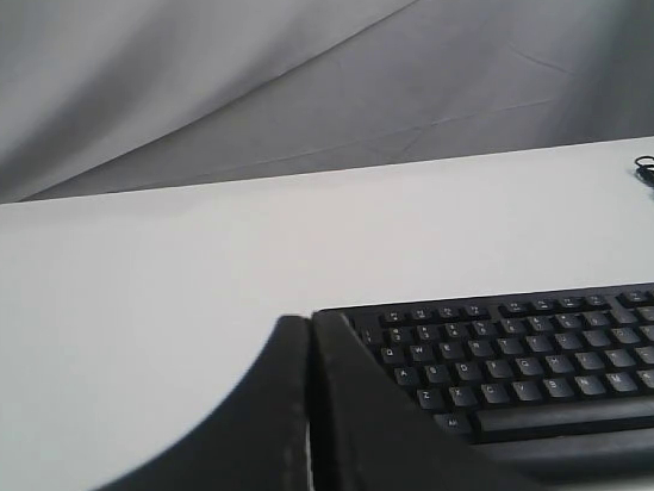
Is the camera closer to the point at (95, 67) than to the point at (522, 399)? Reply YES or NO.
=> NO.
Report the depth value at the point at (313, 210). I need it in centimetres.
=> 58.7 cm.
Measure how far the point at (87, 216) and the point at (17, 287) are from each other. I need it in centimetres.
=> 11.8 cm.
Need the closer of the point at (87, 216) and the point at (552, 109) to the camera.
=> The point at (87, 216).
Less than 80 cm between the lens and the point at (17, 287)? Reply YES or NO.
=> YES.
